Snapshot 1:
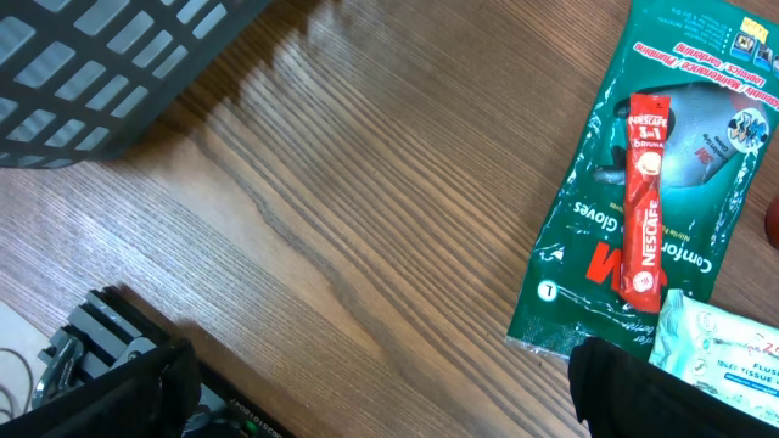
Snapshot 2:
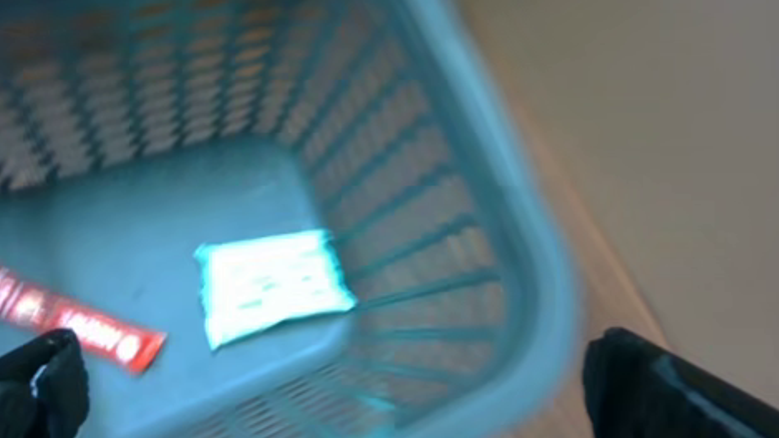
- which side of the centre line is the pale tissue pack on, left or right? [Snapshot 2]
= left
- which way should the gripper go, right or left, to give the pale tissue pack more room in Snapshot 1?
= left
